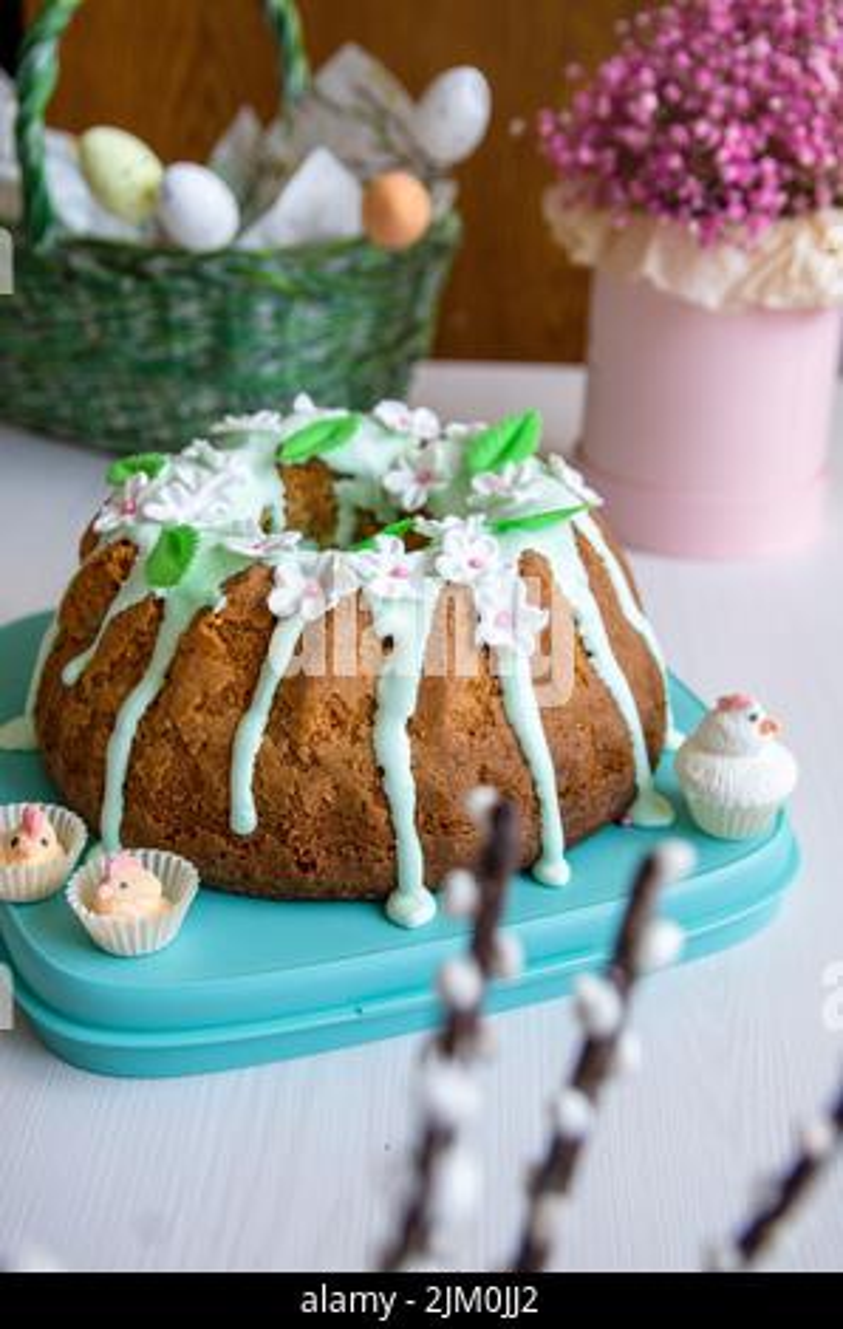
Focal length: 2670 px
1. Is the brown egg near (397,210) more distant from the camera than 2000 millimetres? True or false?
False.
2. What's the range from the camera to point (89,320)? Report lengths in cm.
Roughly 124 centimetres.
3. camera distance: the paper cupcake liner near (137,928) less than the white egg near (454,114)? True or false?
True.
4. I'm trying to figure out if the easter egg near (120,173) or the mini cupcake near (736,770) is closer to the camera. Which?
The mini cupcake.
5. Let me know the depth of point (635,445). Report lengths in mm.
Roughly 1248 millimetres.
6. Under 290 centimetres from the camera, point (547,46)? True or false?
True.
